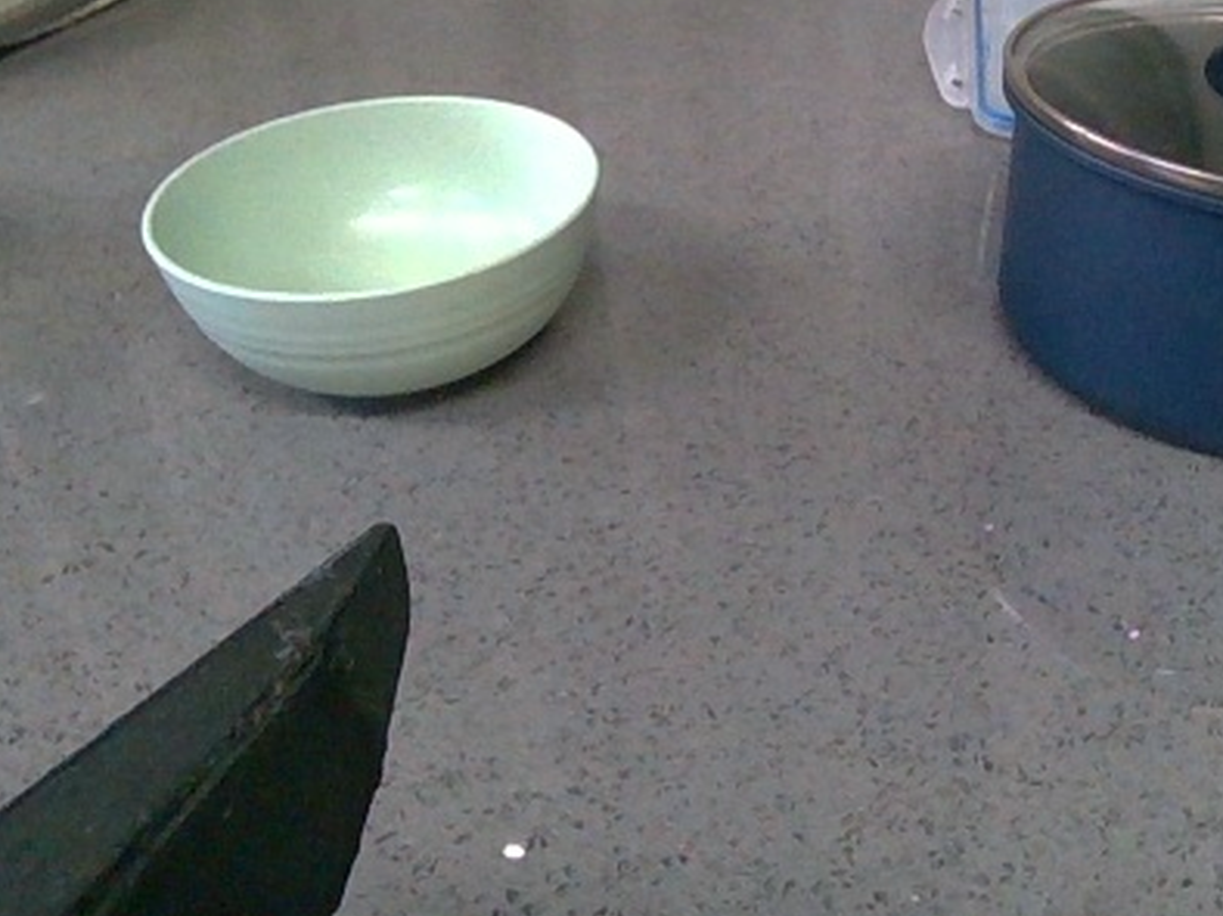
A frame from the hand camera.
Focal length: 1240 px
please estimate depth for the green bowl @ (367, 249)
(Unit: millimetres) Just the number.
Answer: 437
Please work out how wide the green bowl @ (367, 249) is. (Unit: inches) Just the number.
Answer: 4.9
